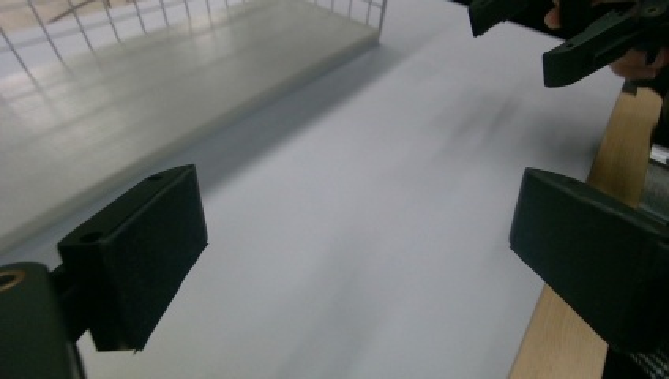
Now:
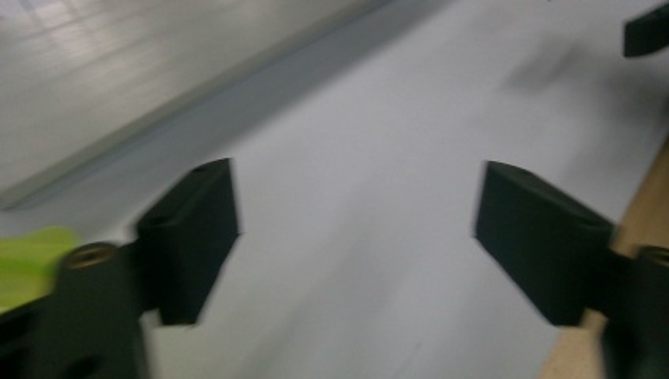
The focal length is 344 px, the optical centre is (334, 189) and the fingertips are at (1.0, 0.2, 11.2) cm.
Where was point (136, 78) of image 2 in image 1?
[97, 144]
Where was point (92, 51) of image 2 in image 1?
[51, 120]
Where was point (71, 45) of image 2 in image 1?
[30, 114]
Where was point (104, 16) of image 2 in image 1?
[66, 86]
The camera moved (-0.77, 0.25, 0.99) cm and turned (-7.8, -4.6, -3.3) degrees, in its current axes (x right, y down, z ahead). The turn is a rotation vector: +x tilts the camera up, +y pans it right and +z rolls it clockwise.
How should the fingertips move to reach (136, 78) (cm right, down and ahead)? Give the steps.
In image 1: (97, 144)
Lens distortion: small
Without the rotation = (97, 144) rotated by (7.8, 4.6, 3.3) degrees = (134, 86)
Disparity in y = 86 - 78 = 8 px, too small to triangulate
Depth by eye ≈ 21.8 cm
Right of the camera ≈ -12.7 cm
Down from the camera ≈ -7.2 cm
From the fingertips = (right, down, depth) - fingertips = (-12.7, -7.2, 21.8) - (1.0, 0.2, 11.2) = (-13.7, -7.4, 10.6) cm
Between the fingers? no
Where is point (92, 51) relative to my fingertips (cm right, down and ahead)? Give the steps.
In image 1: (51, 120)
Lens distortion: small
Without the rotation = (51, 120) rotated by (7.8, 4.6, 3.3) degrees = (90, 60)
Disparity in y = 60 - 51 = 9 px, too small to triangulate
Depth by eye ≈ 23.1 cm
Right of the camera ≈ -16.5 cm
Down from the camera ≈ -9.4 cm
From the fingertips = (right, down, depth) - fingertips = (-16.5, -9.4, 23.1) - (1.0, 0.2, 11.2) = (-17.5, -9.6, 11.9) cm
Between the fingers? no
